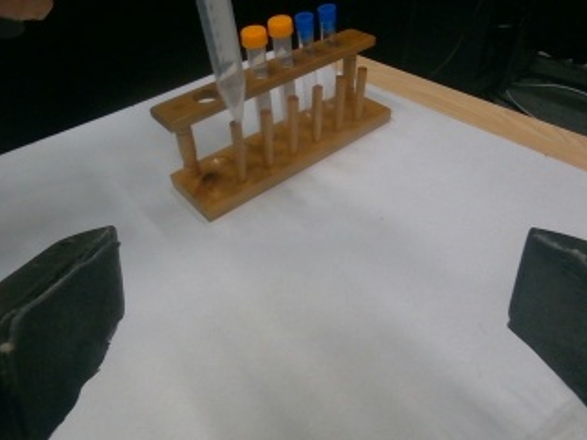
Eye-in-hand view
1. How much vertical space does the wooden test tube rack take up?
8.6 centimeters
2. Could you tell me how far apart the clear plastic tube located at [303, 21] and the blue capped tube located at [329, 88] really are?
15.9 centimeters
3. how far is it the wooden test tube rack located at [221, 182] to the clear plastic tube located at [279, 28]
14.1 centimeters
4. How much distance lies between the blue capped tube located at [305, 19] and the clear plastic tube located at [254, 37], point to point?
6.1 centimeters
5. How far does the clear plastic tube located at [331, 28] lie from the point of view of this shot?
37.6 centimeters
